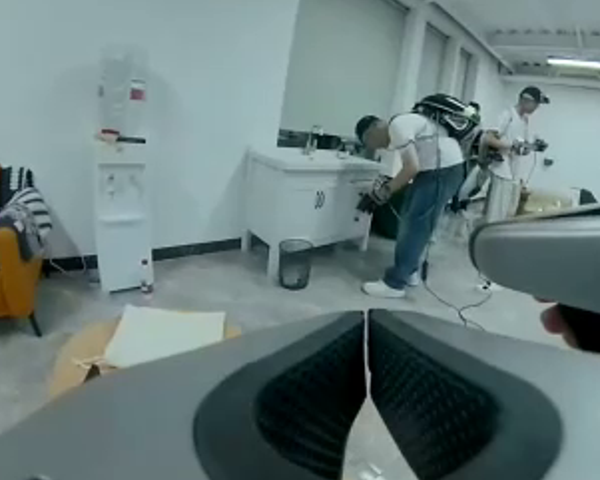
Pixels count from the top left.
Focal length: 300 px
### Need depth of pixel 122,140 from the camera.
1.35 m

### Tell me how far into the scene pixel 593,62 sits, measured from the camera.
2.32 m

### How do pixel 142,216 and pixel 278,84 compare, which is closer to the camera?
pixel 142,216

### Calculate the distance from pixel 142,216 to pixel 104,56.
0.79 m

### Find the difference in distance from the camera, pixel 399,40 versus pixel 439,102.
1.15 m

